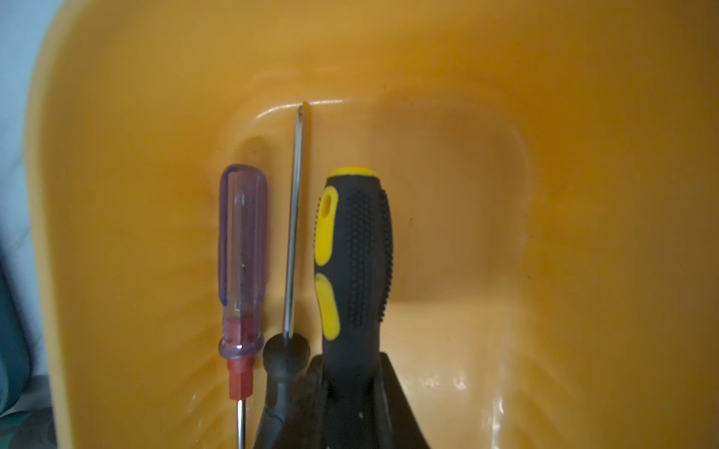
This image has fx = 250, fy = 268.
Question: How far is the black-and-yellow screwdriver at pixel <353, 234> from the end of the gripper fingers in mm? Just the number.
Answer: 56

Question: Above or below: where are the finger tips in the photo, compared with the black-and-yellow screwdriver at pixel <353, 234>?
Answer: below

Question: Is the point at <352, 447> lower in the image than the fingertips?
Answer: yes

